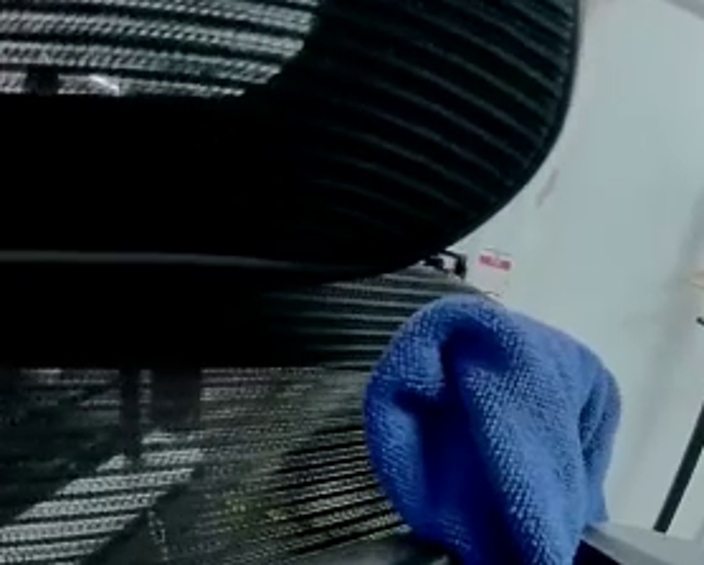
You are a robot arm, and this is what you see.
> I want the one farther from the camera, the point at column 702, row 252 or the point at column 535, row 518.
The point at column 702, row 252.
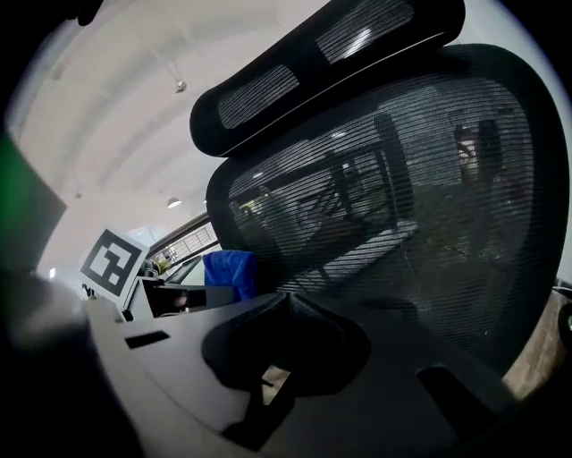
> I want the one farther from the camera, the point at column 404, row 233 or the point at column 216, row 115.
The point at column 216, row 115.
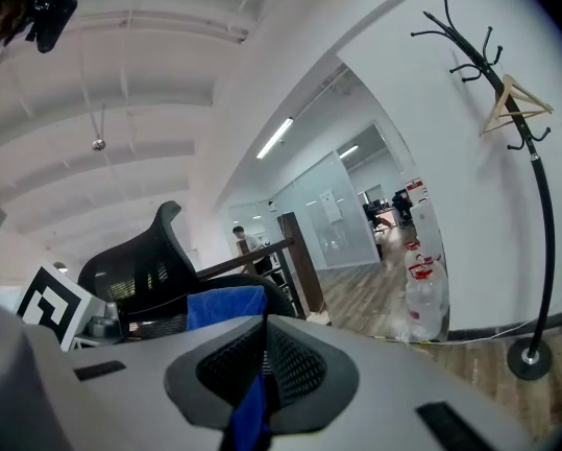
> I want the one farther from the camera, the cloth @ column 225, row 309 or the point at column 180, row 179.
The point at column 180, row 179.
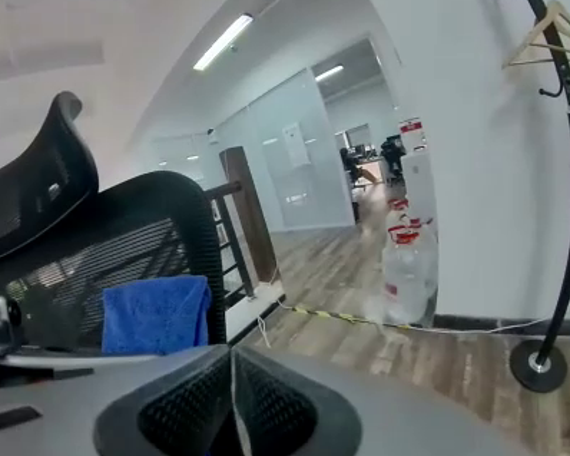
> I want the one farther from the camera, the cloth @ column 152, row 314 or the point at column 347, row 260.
The point at column 347, row 260.
